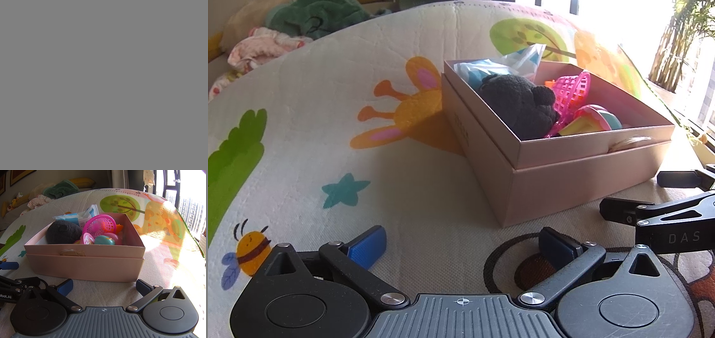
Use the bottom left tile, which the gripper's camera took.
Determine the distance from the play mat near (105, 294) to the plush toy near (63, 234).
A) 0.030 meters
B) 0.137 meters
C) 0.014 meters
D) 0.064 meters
B

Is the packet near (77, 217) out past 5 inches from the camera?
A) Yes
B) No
A

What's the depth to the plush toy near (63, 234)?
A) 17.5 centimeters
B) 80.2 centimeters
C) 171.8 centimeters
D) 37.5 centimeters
A

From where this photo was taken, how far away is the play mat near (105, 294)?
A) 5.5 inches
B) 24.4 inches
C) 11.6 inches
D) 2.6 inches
A

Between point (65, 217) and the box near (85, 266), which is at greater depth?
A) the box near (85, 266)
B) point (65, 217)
B

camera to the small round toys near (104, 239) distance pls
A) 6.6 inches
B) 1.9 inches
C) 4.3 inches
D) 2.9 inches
A

